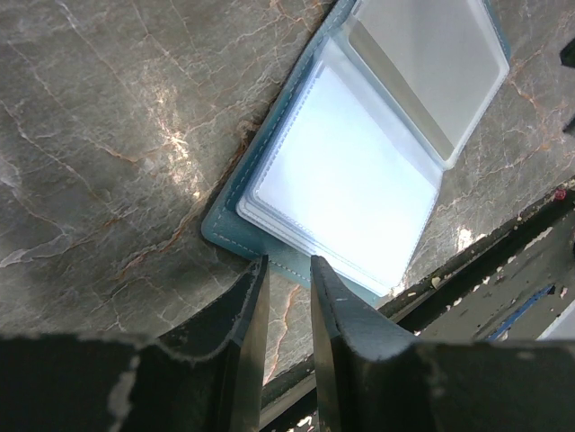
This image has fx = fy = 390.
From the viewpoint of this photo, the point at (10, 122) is 3.8 in away.
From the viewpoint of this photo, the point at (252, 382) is 3.2 in away.
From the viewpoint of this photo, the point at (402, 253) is 7.1 in away.
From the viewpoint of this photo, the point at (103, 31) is 4.1 in away.
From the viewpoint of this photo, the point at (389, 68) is 5.9 in away.
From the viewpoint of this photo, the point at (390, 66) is 5.9 in away.
